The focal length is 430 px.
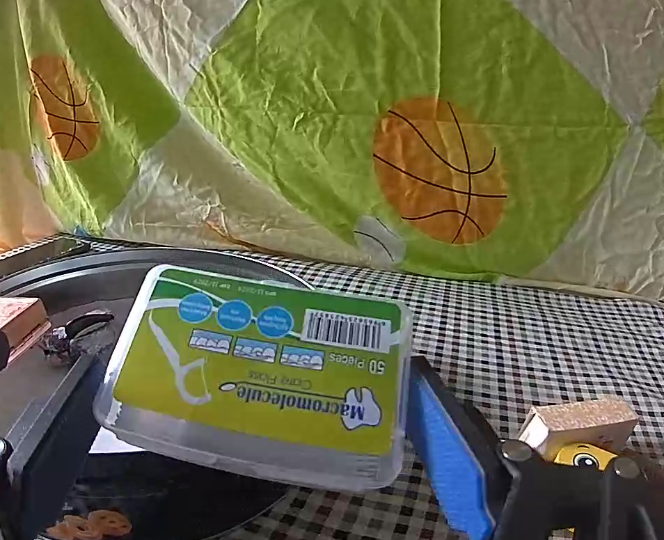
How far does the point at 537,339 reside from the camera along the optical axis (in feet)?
1.240

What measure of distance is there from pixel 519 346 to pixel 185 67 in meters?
0.476

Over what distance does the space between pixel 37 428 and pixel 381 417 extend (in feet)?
0.254

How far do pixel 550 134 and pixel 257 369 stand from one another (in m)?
0.436

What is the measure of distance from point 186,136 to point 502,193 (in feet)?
1.270

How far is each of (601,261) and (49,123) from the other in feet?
2.493

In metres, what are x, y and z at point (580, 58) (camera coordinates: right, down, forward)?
(0.286, -0.219, 0.371)

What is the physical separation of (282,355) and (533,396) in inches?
10.54

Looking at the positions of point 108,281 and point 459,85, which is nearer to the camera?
point 108,281

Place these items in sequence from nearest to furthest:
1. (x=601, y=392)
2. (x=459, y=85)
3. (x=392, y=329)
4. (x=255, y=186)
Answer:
(x=392, y=329), (x=601, y=392), (x=459, y=85), (x=255, y=186)

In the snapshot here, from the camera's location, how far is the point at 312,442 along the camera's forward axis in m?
0.092

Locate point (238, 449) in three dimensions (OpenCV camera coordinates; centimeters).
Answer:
(-2.0, 4.1, 8.9)

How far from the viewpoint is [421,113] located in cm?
42.7

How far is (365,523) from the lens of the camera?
7.47 inches

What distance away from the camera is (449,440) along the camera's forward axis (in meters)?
0.087

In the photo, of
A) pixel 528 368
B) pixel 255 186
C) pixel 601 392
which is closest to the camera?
pixel 601 392

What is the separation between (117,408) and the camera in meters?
0.090

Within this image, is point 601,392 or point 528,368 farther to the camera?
point 528,368

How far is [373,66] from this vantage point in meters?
0.417

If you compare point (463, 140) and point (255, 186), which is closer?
point (463, 140)

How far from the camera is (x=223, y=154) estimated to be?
50.1cm

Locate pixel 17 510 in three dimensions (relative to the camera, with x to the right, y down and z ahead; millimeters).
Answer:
(-52, 45, 51)

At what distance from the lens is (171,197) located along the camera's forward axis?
530mm
